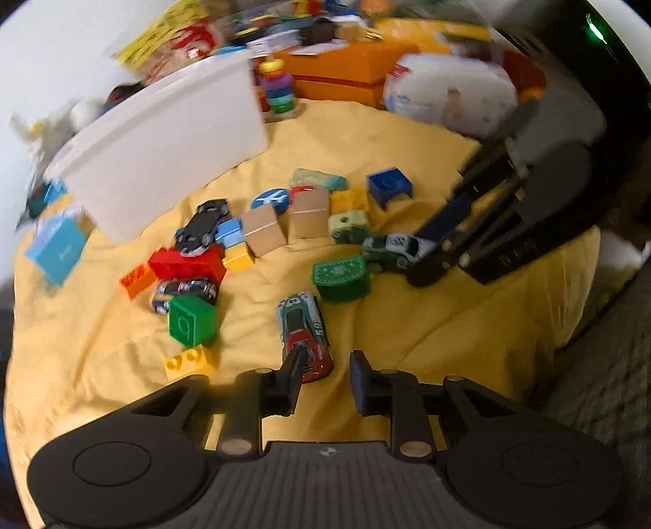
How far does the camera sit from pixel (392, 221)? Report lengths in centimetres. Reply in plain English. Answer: It's about 23.2cm away.
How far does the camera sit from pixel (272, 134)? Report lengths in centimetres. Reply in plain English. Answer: It's about 37.6cm away.
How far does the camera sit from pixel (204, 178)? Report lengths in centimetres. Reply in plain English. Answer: It's about 31.9cm away.
